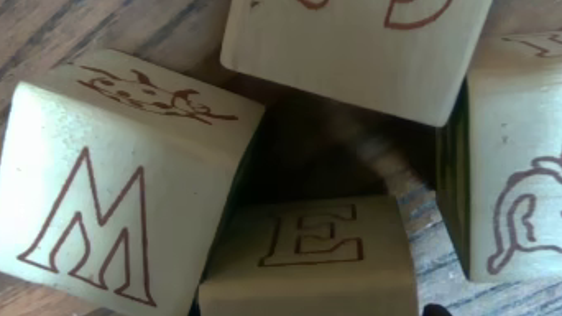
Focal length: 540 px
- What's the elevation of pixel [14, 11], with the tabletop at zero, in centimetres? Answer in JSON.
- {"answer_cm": 0.0}
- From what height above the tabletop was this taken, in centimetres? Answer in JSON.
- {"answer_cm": 9.4}
